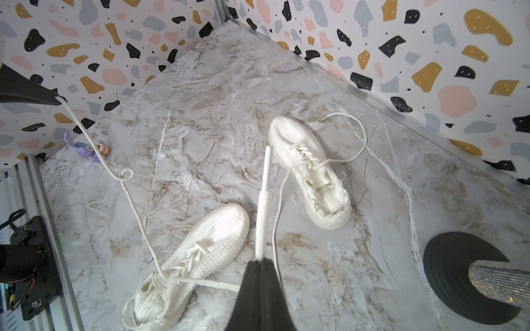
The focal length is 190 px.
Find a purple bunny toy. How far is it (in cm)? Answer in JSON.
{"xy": [83, 149], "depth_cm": 44.3}
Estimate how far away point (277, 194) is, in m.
0.378
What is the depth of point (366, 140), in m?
0.390
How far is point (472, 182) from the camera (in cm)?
32.9
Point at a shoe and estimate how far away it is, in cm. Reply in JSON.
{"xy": [299, 154], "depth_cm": 34.2}
